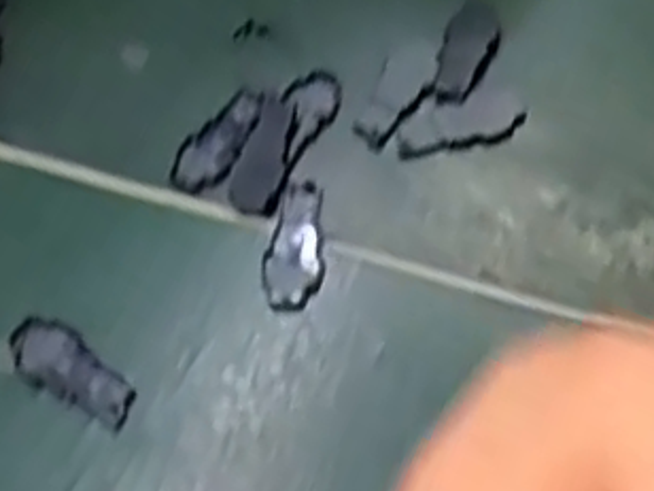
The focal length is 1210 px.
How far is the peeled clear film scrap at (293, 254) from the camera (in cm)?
33.7
